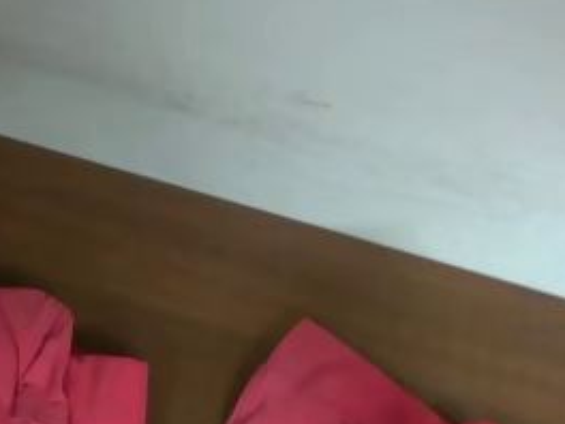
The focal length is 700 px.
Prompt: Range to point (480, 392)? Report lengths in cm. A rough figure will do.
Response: 68 cm.

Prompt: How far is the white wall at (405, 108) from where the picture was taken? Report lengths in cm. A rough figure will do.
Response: 62 cm.

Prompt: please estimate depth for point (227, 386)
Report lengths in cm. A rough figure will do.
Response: 63 cm.

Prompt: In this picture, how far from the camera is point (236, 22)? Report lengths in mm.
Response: 583 mm.

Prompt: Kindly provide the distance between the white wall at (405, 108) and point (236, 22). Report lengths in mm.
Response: 163 mm.

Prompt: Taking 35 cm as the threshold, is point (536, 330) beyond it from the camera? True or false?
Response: True.

